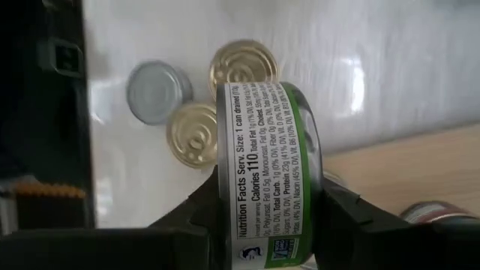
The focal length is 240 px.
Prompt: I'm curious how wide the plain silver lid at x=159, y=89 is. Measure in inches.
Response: It measures about 3.3 in.

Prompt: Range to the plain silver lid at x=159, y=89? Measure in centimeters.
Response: I'd estimate 32.7 cm.

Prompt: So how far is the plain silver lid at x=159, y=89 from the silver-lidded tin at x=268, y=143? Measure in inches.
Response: ~11.1 in

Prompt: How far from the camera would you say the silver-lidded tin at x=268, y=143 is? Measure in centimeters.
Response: It's roughly 7.9 cm from the lens.

